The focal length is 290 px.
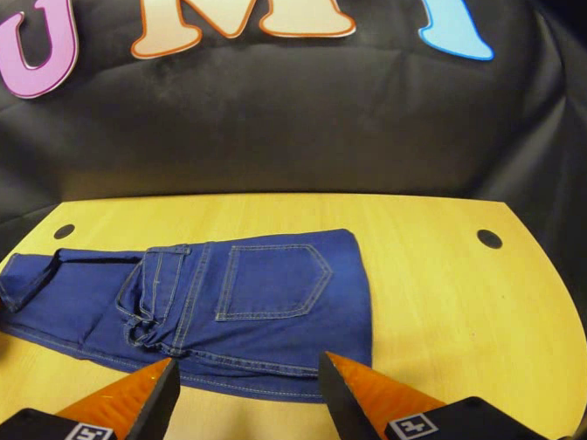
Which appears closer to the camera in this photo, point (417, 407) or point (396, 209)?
point (417, 407)

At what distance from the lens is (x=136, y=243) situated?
43.9cm

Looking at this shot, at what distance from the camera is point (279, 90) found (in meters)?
0.42

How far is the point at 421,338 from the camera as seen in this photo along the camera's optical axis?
0.29m

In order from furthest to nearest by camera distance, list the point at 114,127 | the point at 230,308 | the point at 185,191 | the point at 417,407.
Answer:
1. the point at 185,191
2. the point at 114,127
3. the point at 230,308
4. the point at 417,407

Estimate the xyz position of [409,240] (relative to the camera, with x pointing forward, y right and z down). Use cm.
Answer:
(45.7, 20.1, 3.6)

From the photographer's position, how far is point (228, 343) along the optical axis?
27.8cm

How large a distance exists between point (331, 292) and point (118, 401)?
276mm

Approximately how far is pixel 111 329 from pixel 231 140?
1.307 ft

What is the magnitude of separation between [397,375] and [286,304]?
16.2 centimetres

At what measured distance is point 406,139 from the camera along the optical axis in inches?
19.12

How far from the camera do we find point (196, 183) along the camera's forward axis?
0.54 metres

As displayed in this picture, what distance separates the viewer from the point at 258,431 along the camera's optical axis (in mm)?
194

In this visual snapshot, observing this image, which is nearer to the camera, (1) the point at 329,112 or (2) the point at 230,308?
(2) the point at 230,308

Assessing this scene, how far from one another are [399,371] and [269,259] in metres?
0.23

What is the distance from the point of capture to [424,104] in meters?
0.44

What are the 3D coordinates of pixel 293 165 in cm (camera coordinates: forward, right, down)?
(51.5, 0.3, -11.5)

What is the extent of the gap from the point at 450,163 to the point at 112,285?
0.68m

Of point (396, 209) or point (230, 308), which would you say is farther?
point (396, 209)

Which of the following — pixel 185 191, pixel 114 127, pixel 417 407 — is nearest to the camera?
pixel 417 407

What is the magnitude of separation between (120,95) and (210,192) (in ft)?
0.95

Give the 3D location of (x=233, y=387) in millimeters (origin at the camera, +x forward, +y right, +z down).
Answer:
(242, -56, 199)

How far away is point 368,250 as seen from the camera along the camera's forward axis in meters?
0.44
